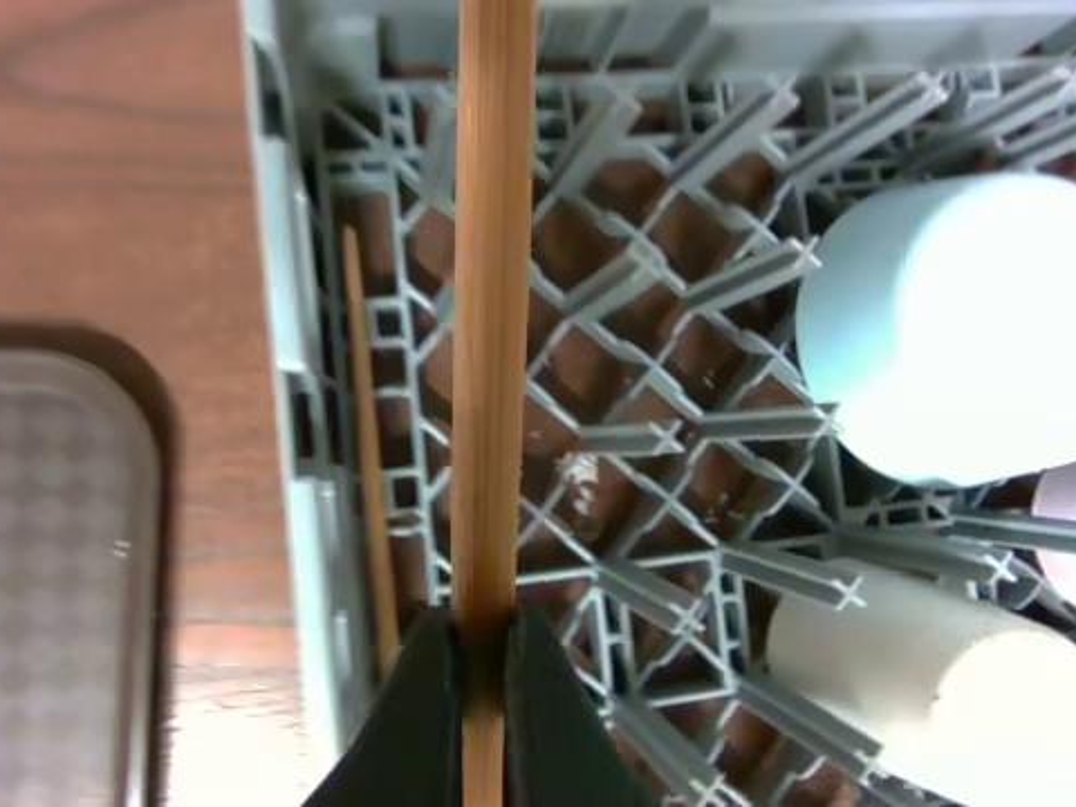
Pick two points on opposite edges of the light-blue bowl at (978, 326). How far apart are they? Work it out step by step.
Physical span ≈ 10.1 cm
Edges: (955, 177), (1011, 477)
Span in the image = √((1011 - 955)² + (477 - 177)²) = 305 px
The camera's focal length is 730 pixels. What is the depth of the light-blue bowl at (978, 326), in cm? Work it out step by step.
Distance = focal length · physical span / span in the image = 730 · 10.1 / 305 = 24.2 cm
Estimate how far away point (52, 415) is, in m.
0.282
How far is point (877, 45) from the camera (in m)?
0.292
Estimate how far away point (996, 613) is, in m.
0.224
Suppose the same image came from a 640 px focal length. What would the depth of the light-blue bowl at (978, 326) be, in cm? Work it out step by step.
Distance = focal length · physical span / span in the image = 640 · 10.1 / 305 = 21.2 cm
